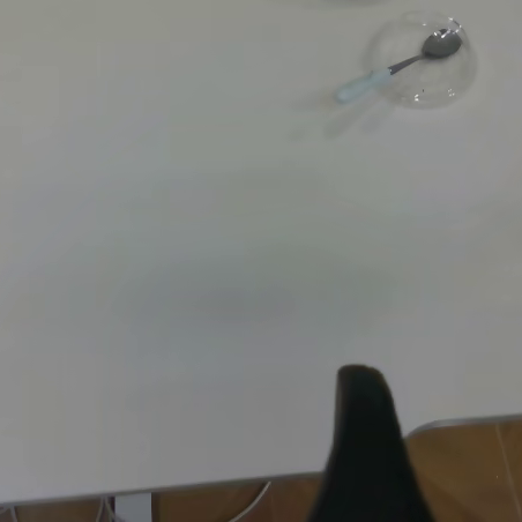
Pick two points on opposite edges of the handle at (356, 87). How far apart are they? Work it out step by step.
True span ≈ 5.0 cm
Edge pixels: (336, 98), (390, 71)
Apparent span = sqrt((390 - 336)^2 + (98 - 71)^2) = 60 px
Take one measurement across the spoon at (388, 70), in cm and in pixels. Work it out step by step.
True span ≈ 11.8 cm
Edge pixels: (335, 97), (458, 35)
Apparent span = sqrt((458 - 335)^2 + (97 - 35)^2) = 138 px
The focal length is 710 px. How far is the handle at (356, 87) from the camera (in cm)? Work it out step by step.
Distance from the camera = focal length * true span / apparent span = 710 * 5.0 / 60 = 59.2 cm
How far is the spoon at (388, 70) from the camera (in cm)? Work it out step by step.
Distance from the camera = focal length * true span / apparent span = 710 * 11.8 / 138 = 60.7 cm
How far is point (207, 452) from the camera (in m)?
0.452
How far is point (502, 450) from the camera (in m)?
1.335
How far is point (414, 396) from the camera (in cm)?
46.4
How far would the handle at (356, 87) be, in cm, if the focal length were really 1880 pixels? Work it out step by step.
Distance from the camera = focal length * true span / apparent span = 1880 * 5.0 / 60 = 156.7 cm
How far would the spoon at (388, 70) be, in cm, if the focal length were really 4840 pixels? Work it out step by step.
Distance from the camera = focal length * true span / apparent span = 4840 * 11.8 / 138 = 413.9 cm
